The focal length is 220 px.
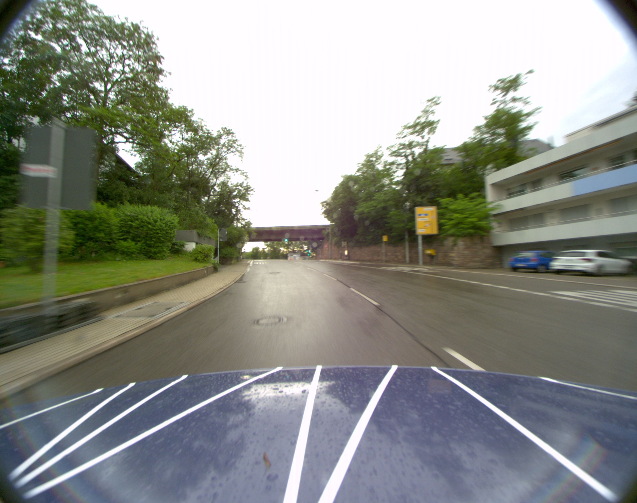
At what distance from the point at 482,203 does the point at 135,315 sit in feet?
76.7

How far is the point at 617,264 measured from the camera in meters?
12.2

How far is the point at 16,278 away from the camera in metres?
7.53

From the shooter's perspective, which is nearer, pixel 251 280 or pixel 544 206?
pixel 251 280

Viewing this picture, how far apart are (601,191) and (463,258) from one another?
8.45 meters

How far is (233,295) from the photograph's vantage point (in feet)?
30.2

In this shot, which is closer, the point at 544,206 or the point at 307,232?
the point at 544,206

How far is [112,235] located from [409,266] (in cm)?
2126

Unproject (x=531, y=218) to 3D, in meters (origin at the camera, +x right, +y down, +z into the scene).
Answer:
(17.43, -2.91, 18.44)

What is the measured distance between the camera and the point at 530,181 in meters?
18.4

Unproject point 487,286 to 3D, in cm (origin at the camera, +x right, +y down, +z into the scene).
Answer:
(693, 133, 926)

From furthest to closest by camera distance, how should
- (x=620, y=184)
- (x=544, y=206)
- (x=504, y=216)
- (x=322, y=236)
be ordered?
(x=322, y=236) > (x=504, y=216) > (x=544, y=206) > (x=620, y=184)

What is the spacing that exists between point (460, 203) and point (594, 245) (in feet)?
29.0

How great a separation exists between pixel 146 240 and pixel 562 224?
1126 inches

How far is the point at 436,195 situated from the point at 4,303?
84.5ft

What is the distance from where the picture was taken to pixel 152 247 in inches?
541

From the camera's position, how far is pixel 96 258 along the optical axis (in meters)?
13.3

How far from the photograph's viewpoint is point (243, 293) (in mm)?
9624

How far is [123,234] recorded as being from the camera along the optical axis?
13554 millimetres

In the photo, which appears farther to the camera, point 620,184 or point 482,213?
point 482,213

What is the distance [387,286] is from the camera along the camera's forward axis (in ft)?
32.9

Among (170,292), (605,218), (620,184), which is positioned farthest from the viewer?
(605,218)

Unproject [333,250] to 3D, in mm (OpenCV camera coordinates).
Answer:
(2944, -814, 49329)
